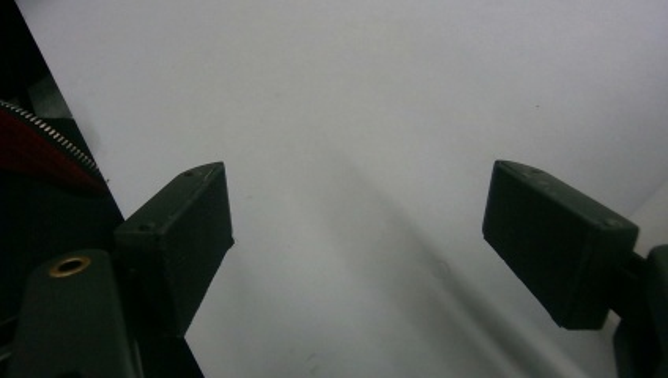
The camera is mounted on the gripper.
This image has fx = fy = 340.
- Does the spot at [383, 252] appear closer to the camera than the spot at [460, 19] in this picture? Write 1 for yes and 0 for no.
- 1
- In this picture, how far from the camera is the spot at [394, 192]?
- 0.15 metres.
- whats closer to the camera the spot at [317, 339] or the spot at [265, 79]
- The spot at [317, 339].
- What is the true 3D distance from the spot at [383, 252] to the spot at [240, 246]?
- 0.07 metres.
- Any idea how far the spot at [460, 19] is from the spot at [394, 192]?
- 0.11 metres.
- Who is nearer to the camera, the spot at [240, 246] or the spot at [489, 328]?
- The spot at [489, 328].
